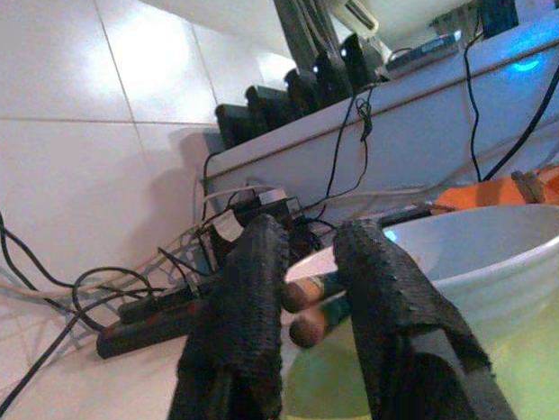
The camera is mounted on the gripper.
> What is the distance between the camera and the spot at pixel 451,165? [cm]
56.1 cm
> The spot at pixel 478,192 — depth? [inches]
16.4 in
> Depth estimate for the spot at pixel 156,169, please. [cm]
68.6 cm
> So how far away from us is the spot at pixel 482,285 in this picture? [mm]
142 mm
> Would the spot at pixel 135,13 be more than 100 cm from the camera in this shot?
no
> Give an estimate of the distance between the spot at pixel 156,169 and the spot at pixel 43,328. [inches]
12.7 in
